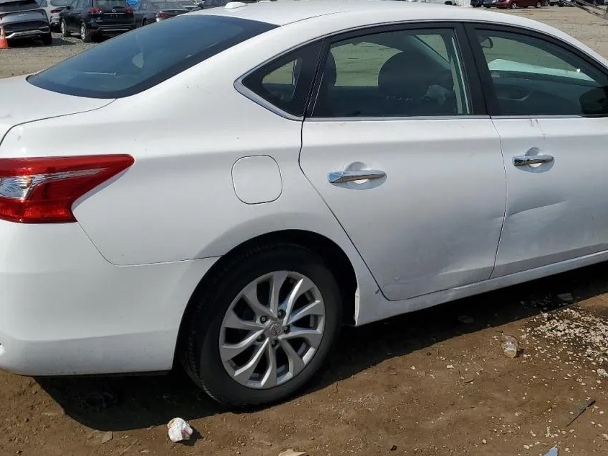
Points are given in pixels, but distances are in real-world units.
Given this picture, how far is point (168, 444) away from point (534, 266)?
210 cm

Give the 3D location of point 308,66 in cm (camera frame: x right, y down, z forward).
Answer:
(2, -70, 334)

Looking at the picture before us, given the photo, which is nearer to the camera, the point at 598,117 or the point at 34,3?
the point at 598,117

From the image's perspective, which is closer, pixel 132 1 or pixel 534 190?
pixel 534 190

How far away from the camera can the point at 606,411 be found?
11.2 feet

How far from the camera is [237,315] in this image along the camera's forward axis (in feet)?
10.5

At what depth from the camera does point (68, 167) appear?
275 centimetres

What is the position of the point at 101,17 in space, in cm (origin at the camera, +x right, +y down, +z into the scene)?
(-670, -697, 2573)

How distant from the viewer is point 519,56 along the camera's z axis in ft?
13.7

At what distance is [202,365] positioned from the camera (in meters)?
3.12

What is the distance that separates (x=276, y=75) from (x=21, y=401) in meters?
1.83

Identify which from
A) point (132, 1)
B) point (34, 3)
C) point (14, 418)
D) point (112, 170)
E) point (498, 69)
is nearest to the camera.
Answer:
point (112, 170)

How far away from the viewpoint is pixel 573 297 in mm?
4647

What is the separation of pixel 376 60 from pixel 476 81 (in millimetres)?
512

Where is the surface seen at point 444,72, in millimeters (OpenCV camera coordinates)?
(695, -768, 3768)

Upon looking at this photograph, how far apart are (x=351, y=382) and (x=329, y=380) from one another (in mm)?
103

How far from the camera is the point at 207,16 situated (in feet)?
12.7

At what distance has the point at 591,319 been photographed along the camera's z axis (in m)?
4.32

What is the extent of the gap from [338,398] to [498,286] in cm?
109

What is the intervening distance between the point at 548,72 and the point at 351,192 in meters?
1.72

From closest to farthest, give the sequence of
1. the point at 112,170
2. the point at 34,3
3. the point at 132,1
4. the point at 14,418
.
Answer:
the point at 112,170 < the point at 14,418 < the point at 34,3 < the point at 132,1

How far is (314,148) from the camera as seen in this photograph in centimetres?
321

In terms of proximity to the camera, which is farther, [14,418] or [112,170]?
[14,418]
